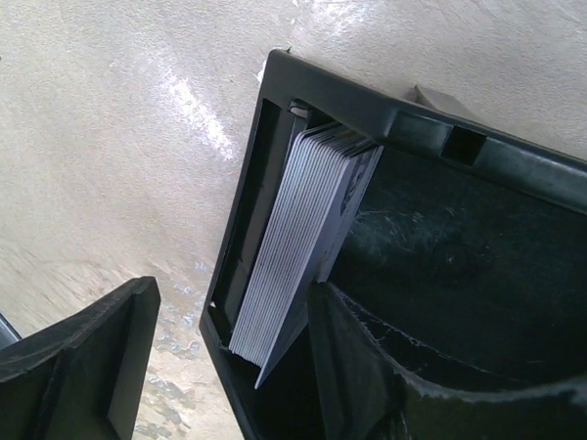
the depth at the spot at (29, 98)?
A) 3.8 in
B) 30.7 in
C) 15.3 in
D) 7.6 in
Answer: D
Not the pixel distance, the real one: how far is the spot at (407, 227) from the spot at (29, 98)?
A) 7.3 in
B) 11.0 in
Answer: A
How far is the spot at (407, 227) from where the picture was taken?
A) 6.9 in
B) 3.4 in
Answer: A
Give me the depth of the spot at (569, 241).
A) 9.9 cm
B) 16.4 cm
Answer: B
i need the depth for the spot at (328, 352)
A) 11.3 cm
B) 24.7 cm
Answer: A
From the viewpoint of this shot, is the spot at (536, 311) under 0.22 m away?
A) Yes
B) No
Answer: A
